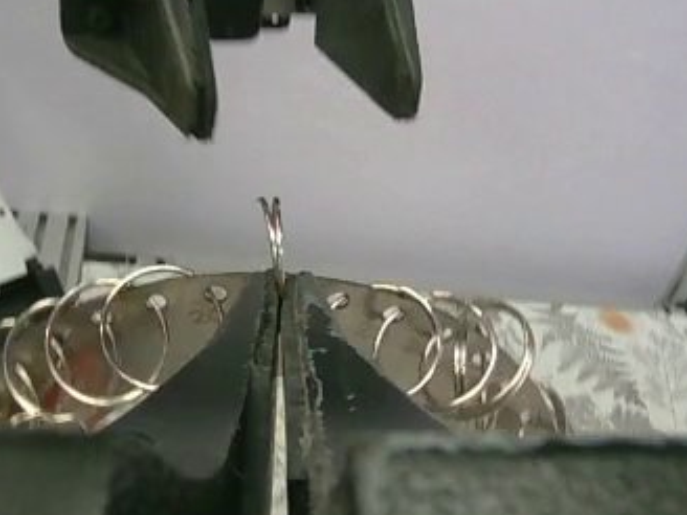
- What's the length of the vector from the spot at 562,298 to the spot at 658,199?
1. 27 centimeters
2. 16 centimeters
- 2
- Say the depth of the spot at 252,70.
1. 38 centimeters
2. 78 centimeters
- 2
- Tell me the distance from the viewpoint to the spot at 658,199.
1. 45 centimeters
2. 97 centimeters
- 2
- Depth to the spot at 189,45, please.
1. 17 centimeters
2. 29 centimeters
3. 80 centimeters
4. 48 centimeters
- 1
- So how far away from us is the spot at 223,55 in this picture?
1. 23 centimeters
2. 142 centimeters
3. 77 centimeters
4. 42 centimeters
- 3
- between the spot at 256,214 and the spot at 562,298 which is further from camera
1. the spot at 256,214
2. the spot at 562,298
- 2
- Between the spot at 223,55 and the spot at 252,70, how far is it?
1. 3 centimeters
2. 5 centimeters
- 1
